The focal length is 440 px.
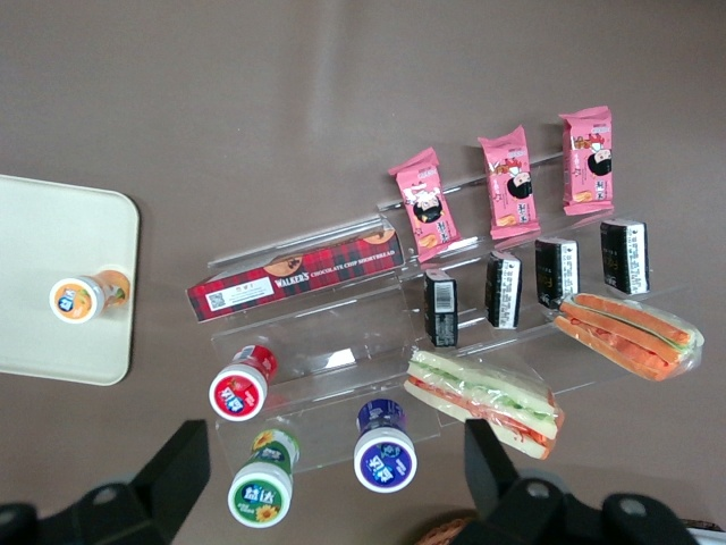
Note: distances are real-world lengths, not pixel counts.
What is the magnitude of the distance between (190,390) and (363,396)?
11.05 inches

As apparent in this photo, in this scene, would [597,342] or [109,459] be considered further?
[109,459]

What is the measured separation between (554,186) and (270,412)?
1.479 feet

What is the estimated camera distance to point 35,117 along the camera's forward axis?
0.555 meters

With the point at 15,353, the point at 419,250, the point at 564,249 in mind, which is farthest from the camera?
the point at 15,353

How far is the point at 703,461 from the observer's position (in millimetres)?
634

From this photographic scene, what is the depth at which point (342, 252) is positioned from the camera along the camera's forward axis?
47.2cm

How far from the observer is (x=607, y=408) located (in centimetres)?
62.0

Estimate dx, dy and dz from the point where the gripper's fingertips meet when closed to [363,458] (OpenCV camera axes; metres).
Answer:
(0.006, 0.107, 0.222)

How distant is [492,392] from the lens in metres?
0.380

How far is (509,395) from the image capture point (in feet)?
1.228

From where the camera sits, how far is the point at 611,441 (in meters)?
0.628

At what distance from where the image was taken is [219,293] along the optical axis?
1.574ft

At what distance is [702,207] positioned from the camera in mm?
579

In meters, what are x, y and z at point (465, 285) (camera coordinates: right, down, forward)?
(0.130, 0.017, 0.581)

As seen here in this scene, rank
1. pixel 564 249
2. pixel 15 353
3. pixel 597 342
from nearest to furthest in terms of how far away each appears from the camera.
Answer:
1. pixel 597 342
2. pixel 564 249
3. pixel 15 353

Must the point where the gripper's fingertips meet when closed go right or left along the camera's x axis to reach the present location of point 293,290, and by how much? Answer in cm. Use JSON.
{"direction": "left", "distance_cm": 7.2}

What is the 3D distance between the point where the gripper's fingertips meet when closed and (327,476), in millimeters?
538

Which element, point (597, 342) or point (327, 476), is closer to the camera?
point (597, 342)

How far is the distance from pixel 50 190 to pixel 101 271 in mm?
123

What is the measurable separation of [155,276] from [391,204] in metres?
0.331

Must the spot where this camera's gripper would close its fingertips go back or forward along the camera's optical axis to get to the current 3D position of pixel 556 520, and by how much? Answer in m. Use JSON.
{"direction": "back", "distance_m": 0.068}

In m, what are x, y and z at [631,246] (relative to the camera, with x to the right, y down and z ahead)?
(0.268, -0.027, 0.441)

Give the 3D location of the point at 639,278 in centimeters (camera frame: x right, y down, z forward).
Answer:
(28.0, 0.6, 44.7)

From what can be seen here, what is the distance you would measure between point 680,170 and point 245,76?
1.900 feet

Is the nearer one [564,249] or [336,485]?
[564,249]

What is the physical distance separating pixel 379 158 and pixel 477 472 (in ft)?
1.608
